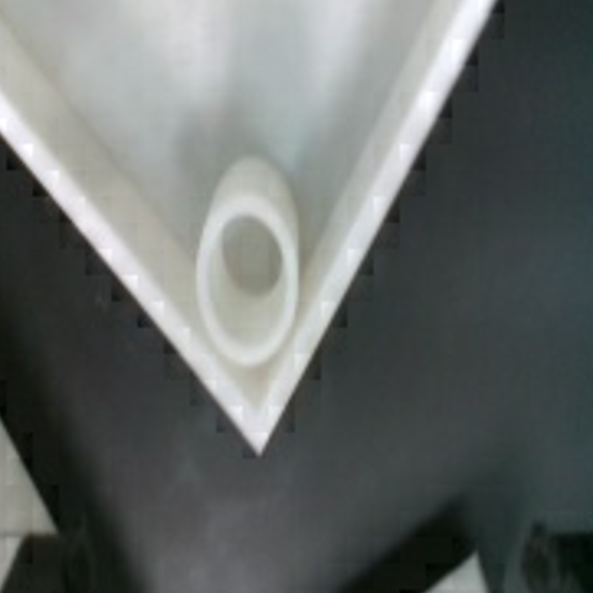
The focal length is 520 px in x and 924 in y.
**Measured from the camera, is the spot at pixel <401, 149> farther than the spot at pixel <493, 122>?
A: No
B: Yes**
A

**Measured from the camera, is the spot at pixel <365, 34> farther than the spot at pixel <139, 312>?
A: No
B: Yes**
A

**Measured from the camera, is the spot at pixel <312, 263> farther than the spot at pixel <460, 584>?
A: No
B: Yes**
A

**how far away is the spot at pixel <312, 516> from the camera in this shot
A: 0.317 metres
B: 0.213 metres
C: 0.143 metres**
B

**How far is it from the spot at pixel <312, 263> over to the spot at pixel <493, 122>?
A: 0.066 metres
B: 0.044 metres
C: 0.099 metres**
A

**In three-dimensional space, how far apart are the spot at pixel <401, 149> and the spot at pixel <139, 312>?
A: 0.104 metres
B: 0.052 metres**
A

